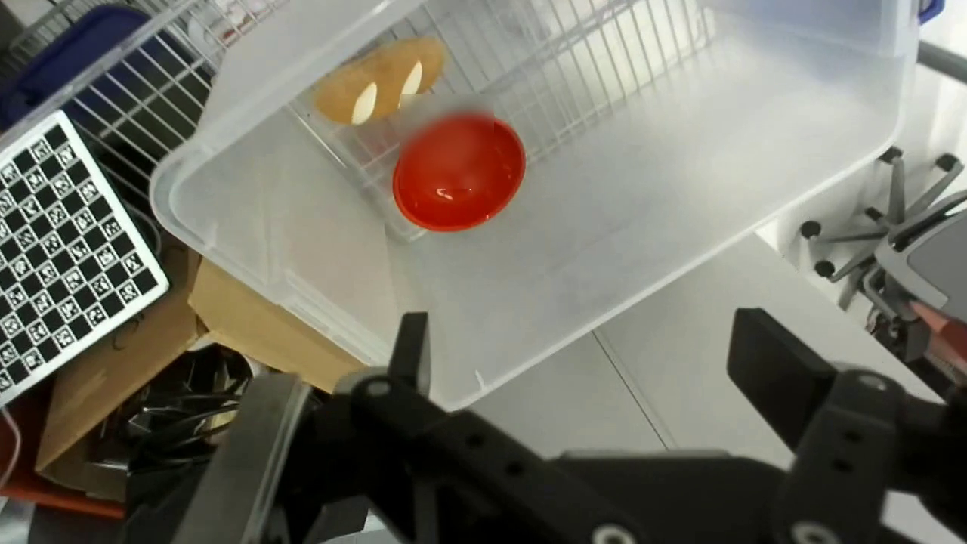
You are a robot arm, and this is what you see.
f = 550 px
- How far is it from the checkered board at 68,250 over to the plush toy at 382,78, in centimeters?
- Looks like 33.2 cm.
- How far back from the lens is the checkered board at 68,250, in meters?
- Somewhere near 0.514 m.
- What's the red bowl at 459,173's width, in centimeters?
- 15.9 cm wide.
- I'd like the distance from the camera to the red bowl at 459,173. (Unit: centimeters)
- The depth is 68.2 cm.
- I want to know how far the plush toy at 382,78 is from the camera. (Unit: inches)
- The camera is 20.8 in from the plush toy at 382,78.
